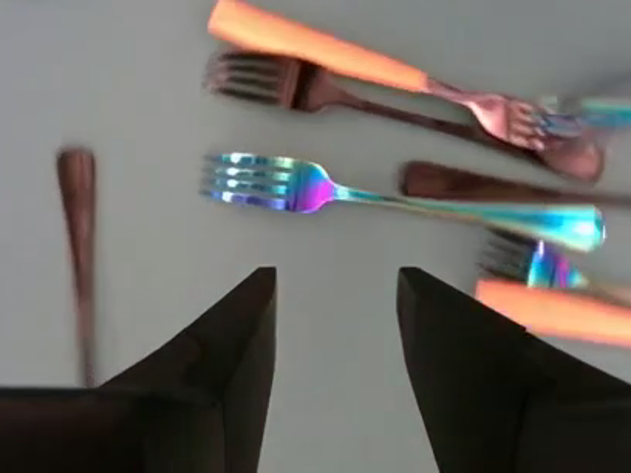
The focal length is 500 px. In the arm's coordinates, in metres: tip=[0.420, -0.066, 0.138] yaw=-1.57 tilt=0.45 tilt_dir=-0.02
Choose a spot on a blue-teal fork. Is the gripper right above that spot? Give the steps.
Blue-teal fork: pixel (392, 201)
Where the gripper would land: (308, 265)
Gap right in the image ≈ 0.041 m
Gap up in the image ≈ 0.032 m
Image right, in the arm's axes = (cos(yaw), sin(yaw)) = (cos(-1.57), sin(-1.57)) = (0.001, -1.000)
Image up, in the arm's axes = (-sin(yaw), cos(yaw)) = (1.000, 0.001)
Move = gap right * image right + gap up * image up = 0.041 * (0.001, -1.000) + 0.032 * (1.000, 0.001) = (0.032, -0.041) m
Goal = tip + move = (0.420, -0.066) + (0.032, -0.041) = (0.452, -0.107) m
Length of the move = sqrt(0.032^2 + (-0.041)^2) = 0.052 m
Lined up (within 0.02 m)? 0.052 >= 0.02, so no
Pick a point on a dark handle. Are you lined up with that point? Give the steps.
Dark handle: pixel (76, 251)
Where the gripper would land: (308, 265)
Gap right in the image ≈ -0.116 m
Gap up in the image ≈ 0.007 m
Image right, in the arm's axes = (cos(yaw), sin(yaw)) = (cos(-1.57), sin(-1.57)) = (0.001, -1.000)
Image up, in the arm's axes = (-sin(yaw), cos(yaw)) = (1.000, 0.001)
Move = gap right * image right + gap up * image up = -0.116 * (0.001, -1.000) + 0.007 * (1.000, 0.001) = (0.007, 0.116) m
Goal = tip + move = (0.420, -0.066) + (0.007, 0.116) = (0.427, 0.050) m
Length of the move = sqrt(0.007^2 + 0.116^2) = 0.116 m
Lined up (within 0.02 m)? 0.116 >= 0.02, so no
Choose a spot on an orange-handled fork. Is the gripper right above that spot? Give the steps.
Orange-handled fork: pixel (322, 48)
Where the gripper would land: (308, 265)
Gap right in the image ≈ 0.006 m
Gap up in the image ≈ 0.104 m
Image right, in the arm's axes = (cos(yaw), sin(yaw)) = (cos(-1.57), sin(-1.57)) = (0.001, -1.000)
Image up, in the arm's axes = (-sin(yaw), cos(yaw)) = (1.000, 0.001)
Move = gap right * image right + gap up * image up = 0.006 * (0.001, -1.000) + 0.104 * (1.000, 0.001) = (0.104, -0.006) m
Goal = tip + move = (0.420, -0.066) + (0.104, -0.006) = (0.524, -0.072) m
Length of the move = sqrt(0.104^2 + (-0.006)^2) = 0.104 m
Lined up (within 0.02 m)? 0.104 >= 0.02, so no
